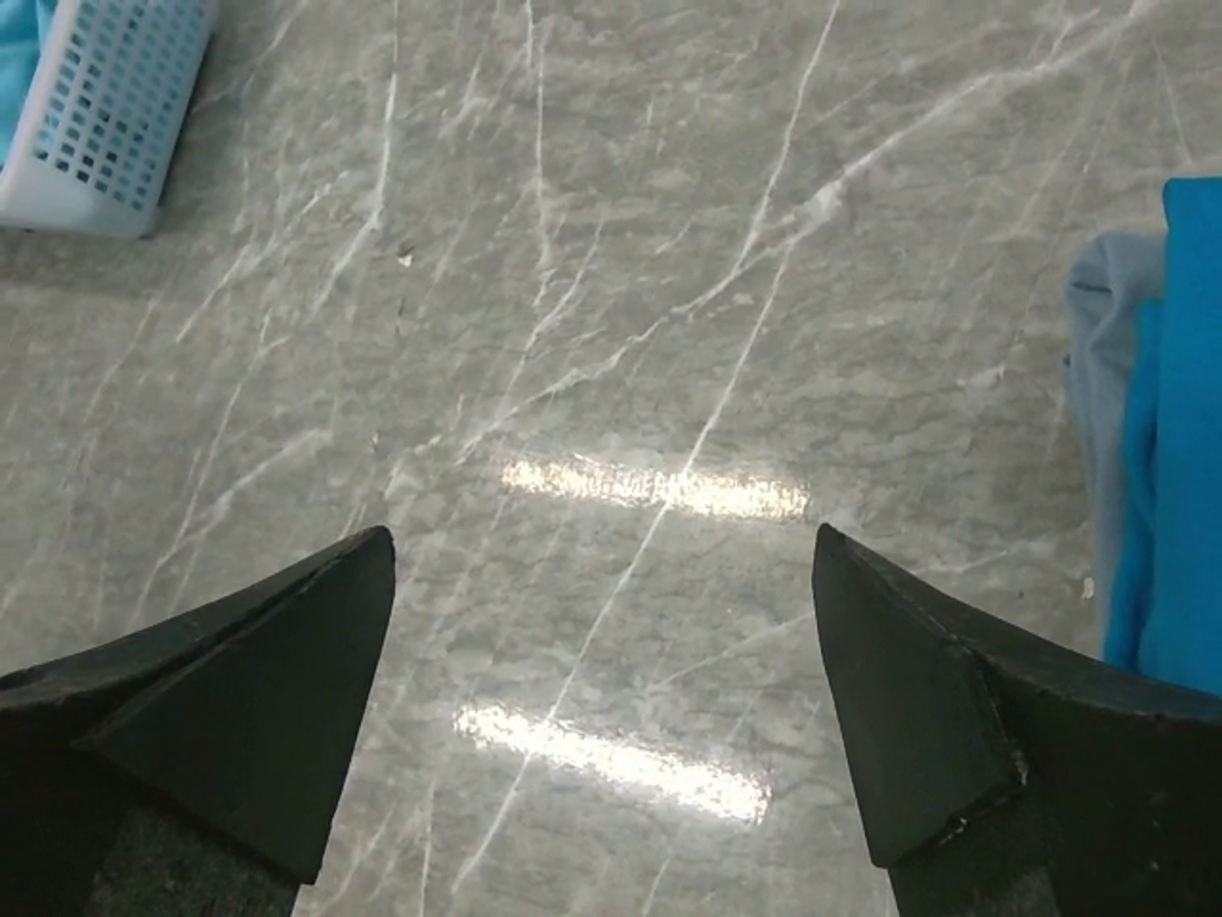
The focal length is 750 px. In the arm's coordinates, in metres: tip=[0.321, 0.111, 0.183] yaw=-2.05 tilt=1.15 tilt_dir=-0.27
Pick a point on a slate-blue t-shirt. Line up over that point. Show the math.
Slate-blue t-shirt: at (1083, 379)
Going straight down, the gripper lands at: (805, 588)
Gap right in the image ≈ 0.104 m
Gap up in the image ≈ 0.066 m
Image right, in the arm's axes = (cos(yaw), sin(yaw)) = (cos(-2.05), sin(-2.05)) = (-0.461, -0.887)
Image up, in the arm's axes = (-sin(yaw), cos(yaw)) = (0.887, -0.461)
Move = gap right · image right + gap up · image up = 0.104 · (-0.461, -0.887) + 0.066 · (0.887, -0.461) = (0.011, -0.123) m
Goal = tip + move = (0.321, 0.111) + (0.011, -0.123) = (0.332, -0.012) m
Length of the move = √(0.011² + (-0.123)²) = 0.123 m
Lined up before moving (within 0.02 m)? 0.123 ≥ 0.02, so no
